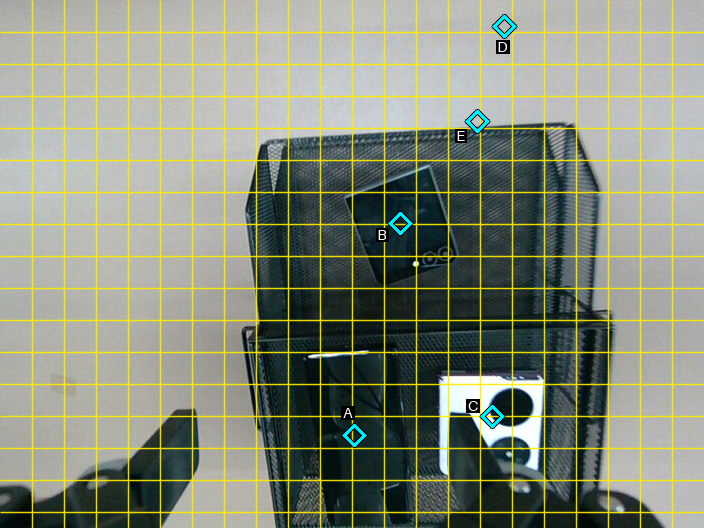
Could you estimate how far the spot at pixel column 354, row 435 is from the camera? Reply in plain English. It's 32.8 cm away.
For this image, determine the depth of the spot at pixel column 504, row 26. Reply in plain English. Somewhere near 37.5 cm.
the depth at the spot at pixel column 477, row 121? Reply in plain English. 39.6 cm or so.
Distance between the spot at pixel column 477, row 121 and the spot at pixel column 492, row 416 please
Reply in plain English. Close to 26.0 cm.
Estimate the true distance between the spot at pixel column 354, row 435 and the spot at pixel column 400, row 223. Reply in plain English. I'd say 17.0 cm.
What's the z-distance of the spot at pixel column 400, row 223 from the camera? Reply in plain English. 34.7 cm, roughly.
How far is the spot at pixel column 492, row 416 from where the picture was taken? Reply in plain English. The camera is 31.0 cm from the spot at pixel column 492, row 416.
